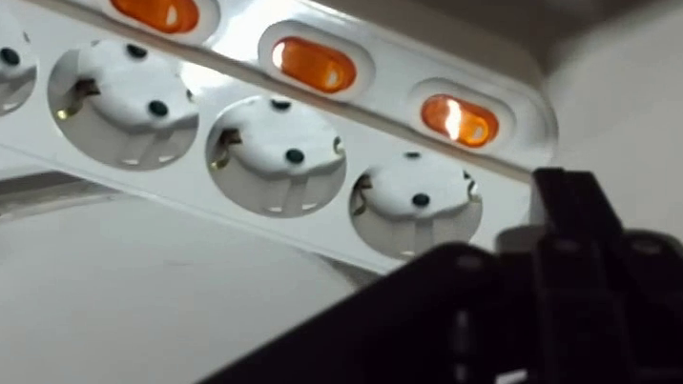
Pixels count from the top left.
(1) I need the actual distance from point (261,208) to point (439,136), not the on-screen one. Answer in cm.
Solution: About 5.8 centimetres
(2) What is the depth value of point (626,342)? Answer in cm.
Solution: About 9.0 centimetres
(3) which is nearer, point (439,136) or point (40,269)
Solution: Point (439,136)
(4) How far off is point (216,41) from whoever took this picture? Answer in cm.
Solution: About 18.6 centimetres
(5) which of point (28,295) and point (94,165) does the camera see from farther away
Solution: Point (28,295)
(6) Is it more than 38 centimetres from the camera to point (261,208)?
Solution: No
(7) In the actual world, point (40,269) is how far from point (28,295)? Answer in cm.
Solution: About 1.6 centimetres
